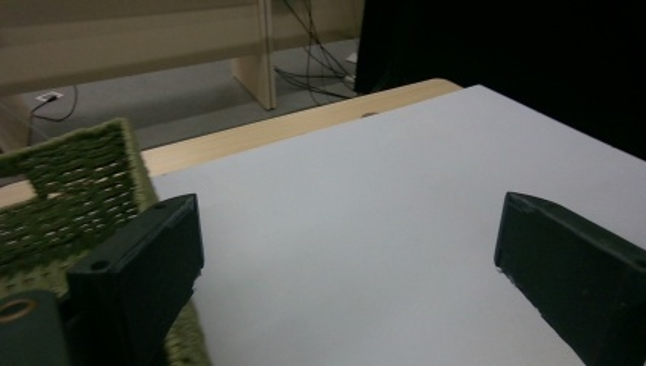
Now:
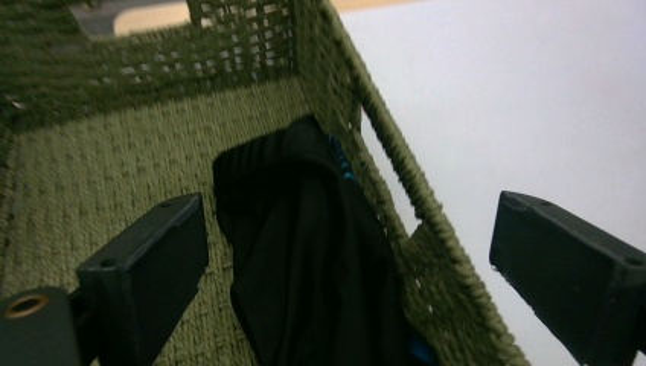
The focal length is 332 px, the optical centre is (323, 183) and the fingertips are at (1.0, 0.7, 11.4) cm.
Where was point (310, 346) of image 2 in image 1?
out of view
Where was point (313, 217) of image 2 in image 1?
out of view
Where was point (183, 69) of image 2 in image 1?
[34, 239]
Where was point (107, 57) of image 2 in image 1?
out of view
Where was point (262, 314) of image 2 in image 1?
out of view
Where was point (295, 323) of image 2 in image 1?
out of view
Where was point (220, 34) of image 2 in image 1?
[71, 203]
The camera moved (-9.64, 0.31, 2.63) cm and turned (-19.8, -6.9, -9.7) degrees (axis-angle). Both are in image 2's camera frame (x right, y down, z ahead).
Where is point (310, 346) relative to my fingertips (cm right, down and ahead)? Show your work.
In image 1: out of view, so can't triangulate
Estimated depth ≈ 16.9 cm
Right of the camera = (x - centre x) × depth / focal length = (310 - 323) × 16.9 / 332 = -0.7 cm
Down from the camera = (y - centre y) × depth / focal length = (346 - 183) × 16.9 / 332 = 8.3 cm
Offset = (right, down, depth) - fingertips = (-0.7, 8.3, 16.9) - (1.0, 0.7, 11.4) = (-1.7, 7.6, 5.5) cm
Between the fingers? no
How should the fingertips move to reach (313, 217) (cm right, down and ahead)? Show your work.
In image 1: out of view, so can't triangulate
Estimated depth ≈ 18.2 cm
Right of the camera = (x - centre x) × depth / focal length = (313 - 323) × 18.2 / 332 = -0.5 cm
Down from the camera = (y - centre y) × depth / focal length = (217 - 183) × 18.2 / 332 = 1.9 cm
Offset = (right, down, depth) - fingertips = (-0.5, 1.9, 18.2) - (1.0, 0.7, 11.4) = (-1.5, 1.2, 6.8) cm
Between the fingers? no
